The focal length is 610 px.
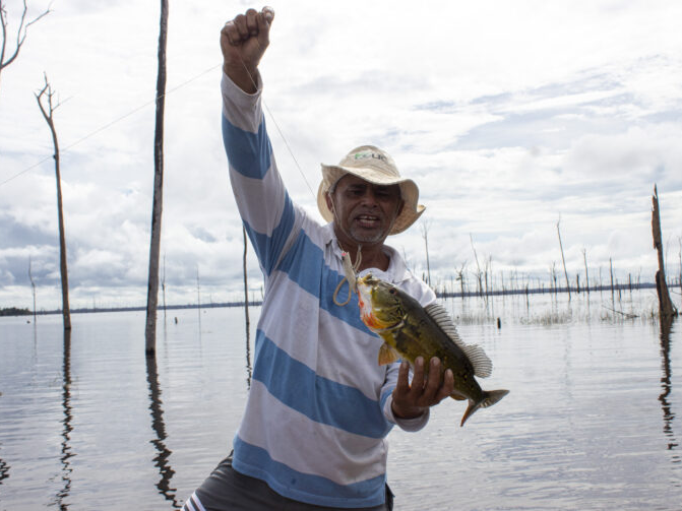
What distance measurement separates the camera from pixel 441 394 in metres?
2.58

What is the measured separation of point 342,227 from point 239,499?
1376mm

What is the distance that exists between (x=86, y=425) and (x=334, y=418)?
961cm

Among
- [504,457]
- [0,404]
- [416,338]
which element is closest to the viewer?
[416,338]

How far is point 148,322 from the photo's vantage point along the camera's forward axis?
19.2 meters

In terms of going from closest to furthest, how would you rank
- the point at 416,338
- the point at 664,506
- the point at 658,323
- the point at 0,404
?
the point at 416,338, the point at 664,506, the point at 0,404, the point at 658,323

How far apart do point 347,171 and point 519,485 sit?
5461mm

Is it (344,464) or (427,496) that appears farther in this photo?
(427,496)

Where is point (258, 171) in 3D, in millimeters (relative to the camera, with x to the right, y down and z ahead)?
(-366, -375, 2734)

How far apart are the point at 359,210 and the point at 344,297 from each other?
0.49 m

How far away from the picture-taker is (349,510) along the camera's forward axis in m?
2.74

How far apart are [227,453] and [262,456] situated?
6387 millimetres

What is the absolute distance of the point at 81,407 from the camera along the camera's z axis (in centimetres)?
1262

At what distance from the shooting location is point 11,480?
769 cm

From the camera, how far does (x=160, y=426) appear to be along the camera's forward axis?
1071 cm

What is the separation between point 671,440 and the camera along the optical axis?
854 centimetres

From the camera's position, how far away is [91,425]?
429 inches

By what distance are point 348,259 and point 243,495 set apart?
1.14 metres

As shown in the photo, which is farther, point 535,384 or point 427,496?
point 535,384

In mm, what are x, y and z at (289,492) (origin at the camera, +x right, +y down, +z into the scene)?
(-221, 1011, 2625)

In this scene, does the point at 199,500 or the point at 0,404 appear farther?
the point at 0,404

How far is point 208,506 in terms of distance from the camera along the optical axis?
8.87ft

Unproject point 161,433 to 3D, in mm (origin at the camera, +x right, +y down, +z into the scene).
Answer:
(-2968, 2935, 10140)
